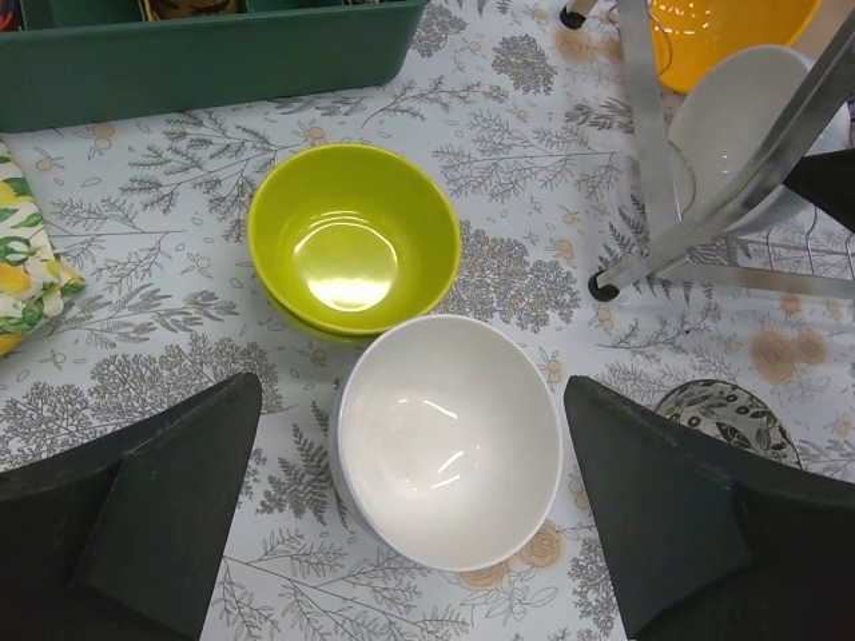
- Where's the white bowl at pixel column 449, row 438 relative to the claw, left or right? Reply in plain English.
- The white bowl at pixel column 449, row 438? right.
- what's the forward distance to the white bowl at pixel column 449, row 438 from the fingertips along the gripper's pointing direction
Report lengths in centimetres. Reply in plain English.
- Approx. 5.9 centimeters.
